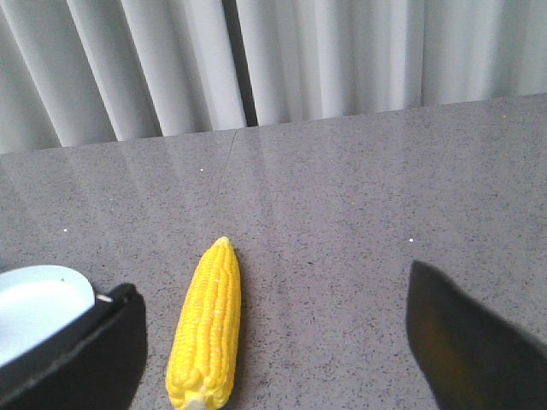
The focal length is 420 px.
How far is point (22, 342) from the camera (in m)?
0.394
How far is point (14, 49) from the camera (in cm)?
72.7
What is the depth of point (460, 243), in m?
0.425
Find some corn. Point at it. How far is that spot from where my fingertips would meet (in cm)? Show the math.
Where the fingertips would meet: at (281, 310), depth: about 11.7 cm
Corn: at (208, 329), depth: about 31.5 cm
Ahead = object depth - fingertip depth = 31.5 - 11.7 = 19.8 cm
Right of the fingertips: about -5.0 cm
Down from the fingertips: about 6.8 cm
Distance = sqrt(ahead^2 + right^2 + down^2) = sqrt(19.8^2 + (-5.0)^2 + 6.8^2) = 21.5 cm
